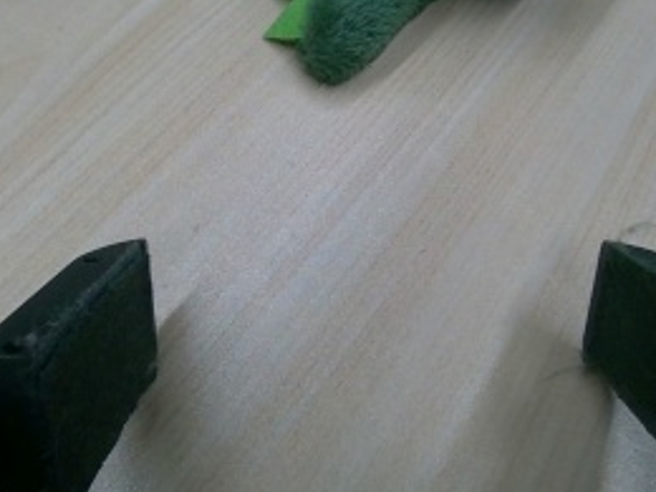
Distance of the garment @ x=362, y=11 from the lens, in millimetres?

The depth of the garment @ x=362, y=11 is 130 millimetres.

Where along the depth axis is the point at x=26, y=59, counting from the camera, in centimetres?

The point at x=26, y=59 is at a depth of 13.7 centimetres.

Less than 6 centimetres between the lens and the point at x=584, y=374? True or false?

False

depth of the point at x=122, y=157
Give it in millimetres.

The camera is separated from the point at x=122, y=157 by 124 millimetres.

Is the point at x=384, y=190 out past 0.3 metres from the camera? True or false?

False

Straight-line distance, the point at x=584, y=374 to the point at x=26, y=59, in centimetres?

A string stretched from the point at x=584, y=374 to the point at x=26, y=59 would measure 14.8 centimetres.

